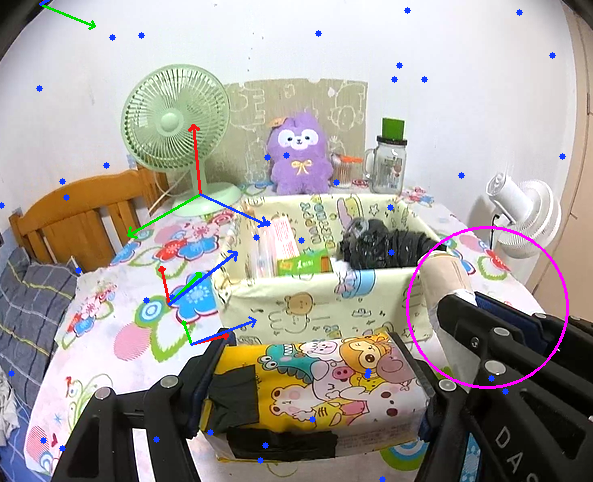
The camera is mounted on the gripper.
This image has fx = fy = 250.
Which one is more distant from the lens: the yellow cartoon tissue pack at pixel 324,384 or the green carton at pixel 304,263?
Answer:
The green carton
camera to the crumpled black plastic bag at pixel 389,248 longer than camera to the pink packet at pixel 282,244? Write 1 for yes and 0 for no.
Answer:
0
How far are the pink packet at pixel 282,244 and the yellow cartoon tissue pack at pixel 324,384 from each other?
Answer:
Approximately 215 mm
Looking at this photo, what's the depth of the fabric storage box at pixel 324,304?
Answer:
Approximately 174 mm
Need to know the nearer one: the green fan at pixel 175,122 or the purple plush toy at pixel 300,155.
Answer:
The green fan
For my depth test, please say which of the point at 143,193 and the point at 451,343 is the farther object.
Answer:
The point at 143,193
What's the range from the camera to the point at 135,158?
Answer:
Approximately 404 mm
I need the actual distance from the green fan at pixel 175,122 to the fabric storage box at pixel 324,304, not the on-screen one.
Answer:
Approximately 401 mm
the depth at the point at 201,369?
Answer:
Approximately 77 mm
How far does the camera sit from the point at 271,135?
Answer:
Approximately 563 mm
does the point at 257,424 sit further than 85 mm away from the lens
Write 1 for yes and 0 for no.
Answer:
0
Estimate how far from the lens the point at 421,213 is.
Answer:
Approximately 481 mm
